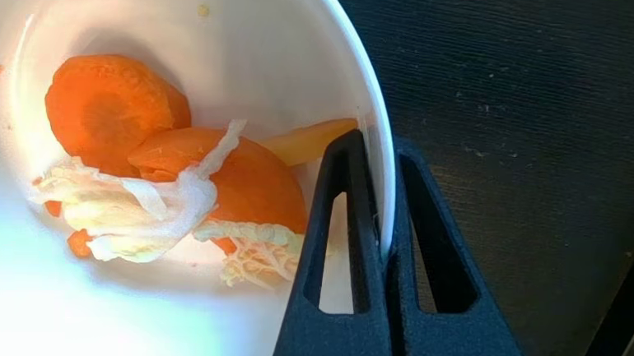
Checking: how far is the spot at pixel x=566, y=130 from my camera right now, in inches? About 6.0 in
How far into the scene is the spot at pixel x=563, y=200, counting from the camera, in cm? About 16.1 cm
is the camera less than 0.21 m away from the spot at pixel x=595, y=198 Yes
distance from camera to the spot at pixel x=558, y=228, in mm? About 164 mm
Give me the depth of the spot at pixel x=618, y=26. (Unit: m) About 0.141 m
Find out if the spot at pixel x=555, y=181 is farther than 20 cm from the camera No
